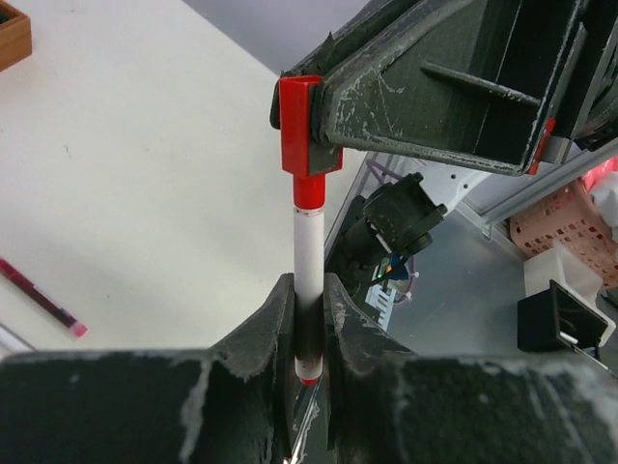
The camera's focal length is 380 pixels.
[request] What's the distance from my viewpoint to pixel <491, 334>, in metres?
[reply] 0.62 m or so.
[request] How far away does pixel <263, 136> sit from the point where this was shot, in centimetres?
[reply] Maybe 57 cm.
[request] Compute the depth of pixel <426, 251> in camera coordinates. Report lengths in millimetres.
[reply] 637 mm from the camera.
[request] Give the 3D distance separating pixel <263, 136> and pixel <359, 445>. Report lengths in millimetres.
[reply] Approximately 551 mm.
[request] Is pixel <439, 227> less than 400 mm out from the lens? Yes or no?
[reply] No.
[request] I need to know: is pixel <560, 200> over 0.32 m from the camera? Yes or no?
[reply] Yes.
